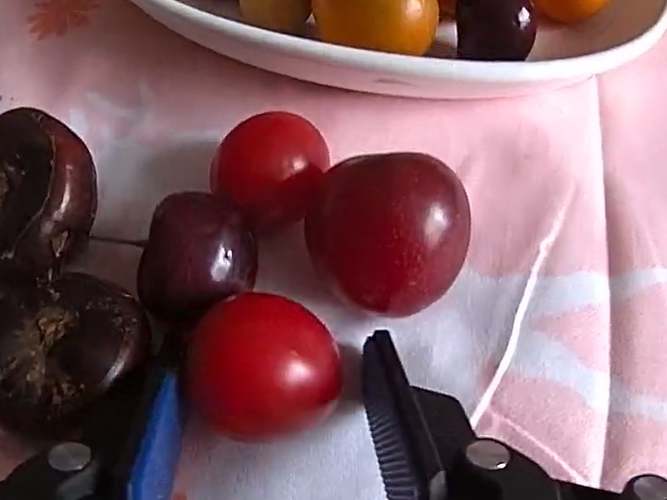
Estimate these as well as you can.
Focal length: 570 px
The estimated width of the red tomato at column 264, row 370 is 0.030 m.
The dark fruit at column 27, row 199 has a depth from the camera of 0.125 m.
The actual distance between the dark fruit at column 27, row 199 and the red tomato at column 264, row 370 is close to 0.069 m.
